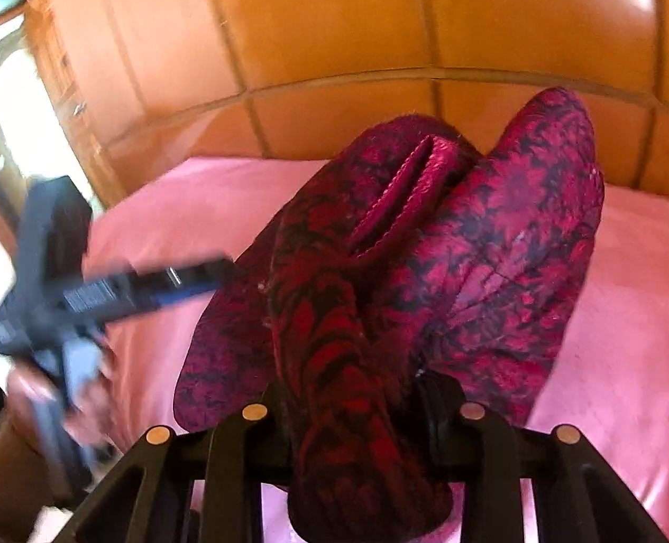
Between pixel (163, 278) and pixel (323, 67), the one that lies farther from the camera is pixel (323, 67).
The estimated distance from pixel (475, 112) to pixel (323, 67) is twenty-eight centimetres.
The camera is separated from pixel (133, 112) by seventy-seven centimetres.
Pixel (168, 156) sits eighty-six centimetres from the camera.
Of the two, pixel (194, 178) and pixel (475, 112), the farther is pixel (194, 178).
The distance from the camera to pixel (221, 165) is seventy-one centimetres.
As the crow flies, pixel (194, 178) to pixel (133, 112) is forty-one centimetres.
